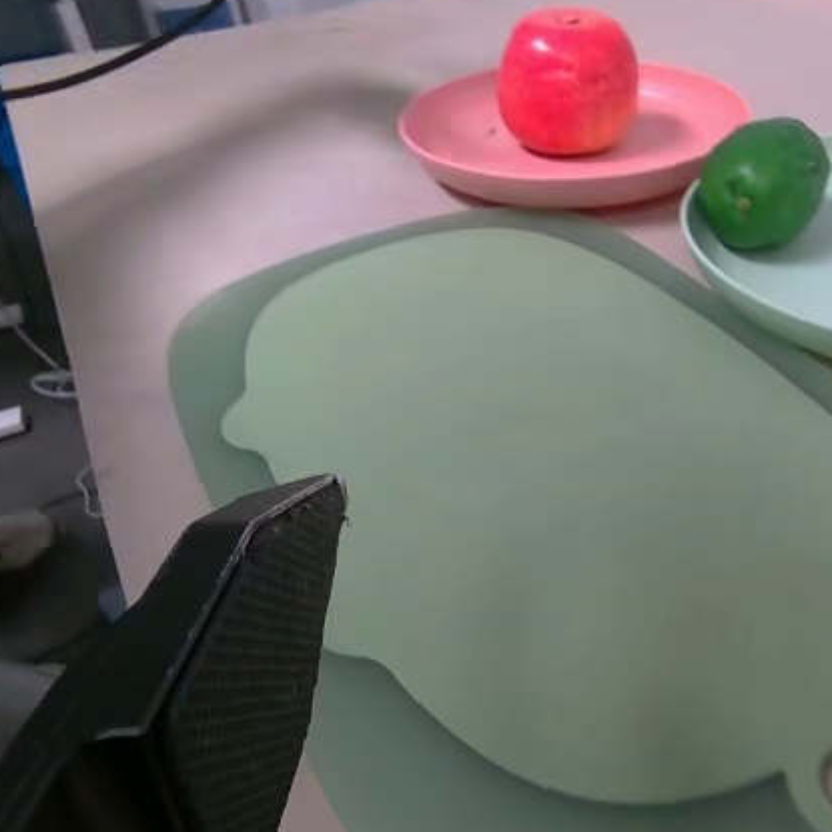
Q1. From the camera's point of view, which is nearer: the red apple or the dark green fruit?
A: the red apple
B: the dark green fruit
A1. B

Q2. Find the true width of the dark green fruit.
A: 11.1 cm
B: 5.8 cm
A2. B

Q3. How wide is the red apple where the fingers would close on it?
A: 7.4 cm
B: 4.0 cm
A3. A

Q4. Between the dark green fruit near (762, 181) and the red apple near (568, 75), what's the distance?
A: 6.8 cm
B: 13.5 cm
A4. B

